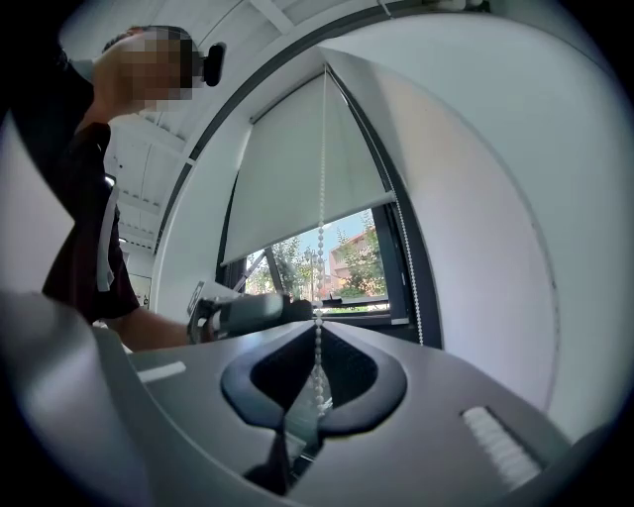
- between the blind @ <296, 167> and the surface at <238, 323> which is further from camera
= blind @ <296, 167>
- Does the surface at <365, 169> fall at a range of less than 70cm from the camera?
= yes
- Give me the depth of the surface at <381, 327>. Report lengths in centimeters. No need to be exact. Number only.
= 26
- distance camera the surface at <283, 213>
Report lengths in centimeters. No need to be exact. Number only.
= 46
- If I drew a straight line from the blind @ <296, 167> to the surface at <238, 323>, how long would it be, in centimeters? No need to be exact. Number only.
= 51
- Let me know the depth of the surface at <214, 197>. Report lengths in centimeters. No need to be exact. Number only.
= 62
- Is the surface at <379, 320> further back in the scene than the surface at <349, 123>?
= no
